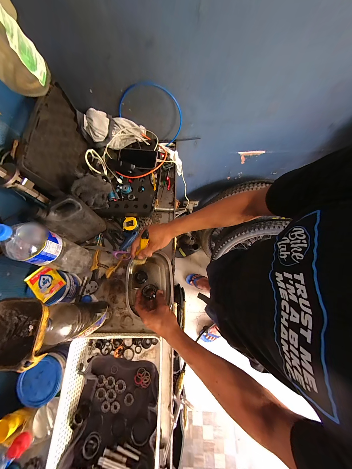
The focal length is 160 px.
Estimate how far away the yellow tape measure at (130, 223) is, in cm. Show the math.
Edges: (122, 224), (137, 224)
Real size ≈ 5.8 cm
Size in the image = 137 − 122 = 15 px
Depth = focal length × real size ÷ size in the image = 160 × 5.8 ÷ 15 = 61.9 cm
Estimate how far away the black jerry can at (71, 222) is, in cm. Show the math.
Edges: (51, 202), (93, 238)
Real size ≈ 18.4 cm
Size in the image = √((93 − 51)² + (238 − 202)²) = 55 px
Depth = focal length × real size ÷ size in the image = 160 × 18.4 ÷ 55 = 53.5 cm
